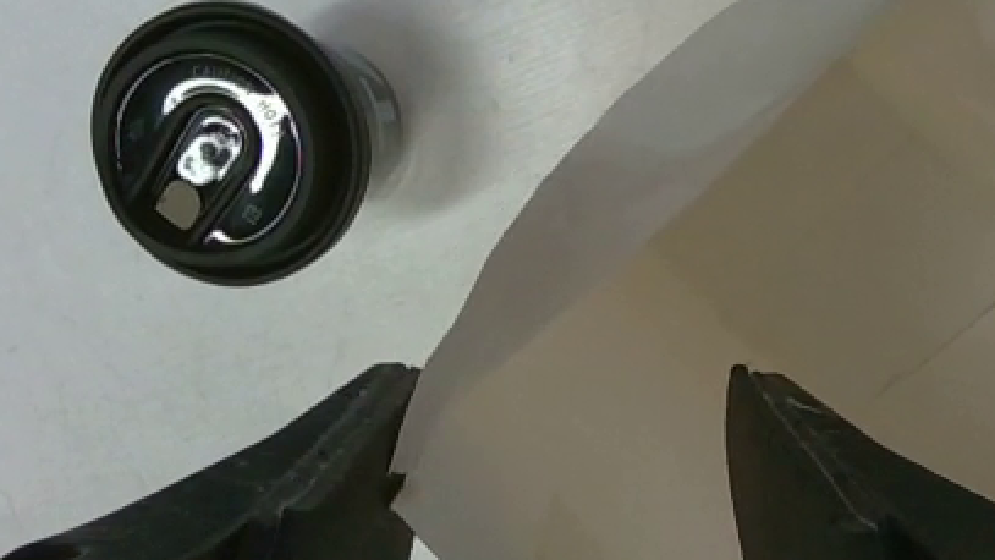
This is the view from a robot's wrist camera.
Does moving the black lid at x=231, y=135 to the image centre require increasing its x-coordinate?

Yes

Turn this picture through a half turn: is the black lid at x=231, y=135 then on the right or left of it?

Right

